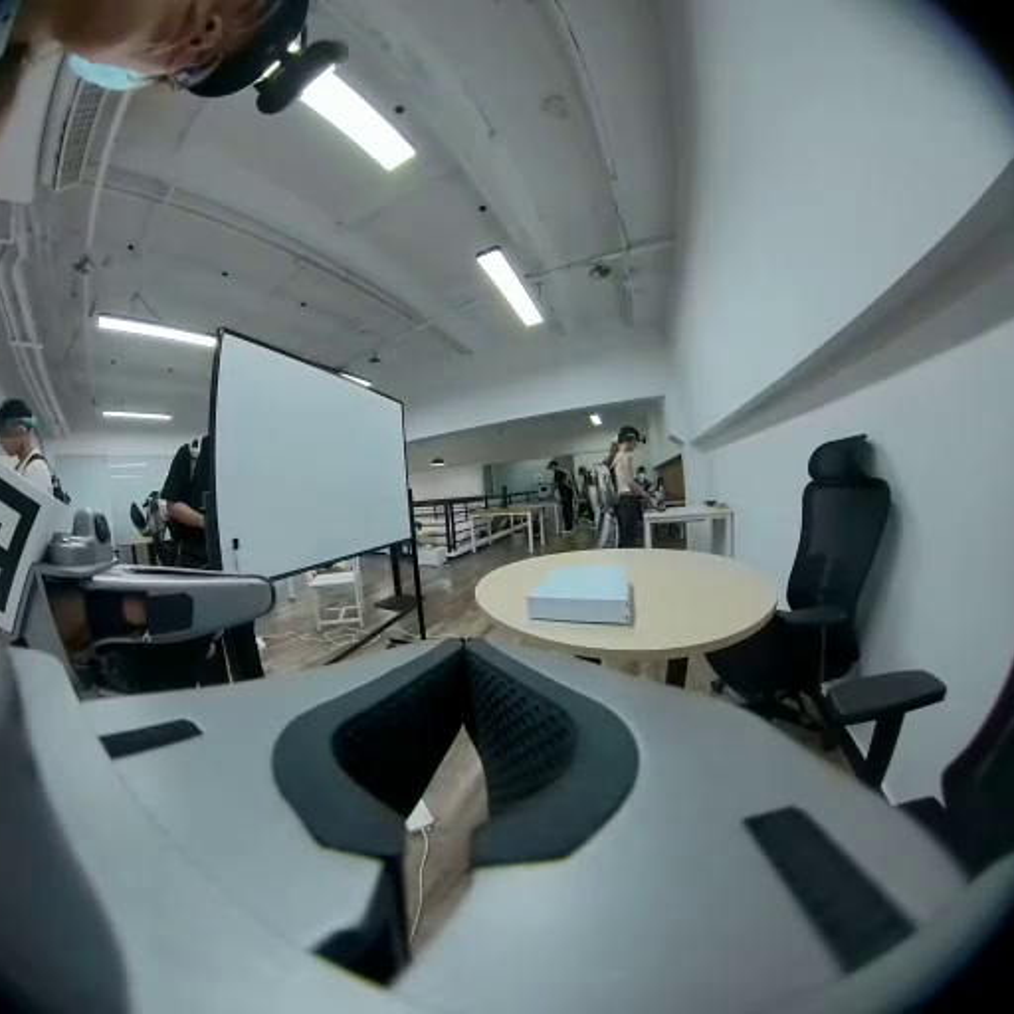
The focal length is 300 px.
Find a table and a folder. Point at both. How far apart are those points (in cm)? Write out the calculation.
Table: at (692, 589), depth ≈ 75.1 cm
Folder: at (583, 593), depth ≈ 69.9 cm
Difference across the image ≈ 37.5 cm
Depth difference = 75.1 - 69.9 = 5.2 cm
Straight-line distance = sqrt(difference across the image^2 + depth difference^2) = sqrt(37.5^2 + 5.2^2) = 37.9 cm
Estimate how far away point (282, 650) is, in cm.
196.9
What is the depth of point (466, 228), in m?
2.159
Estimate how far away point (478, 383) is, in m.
4.575
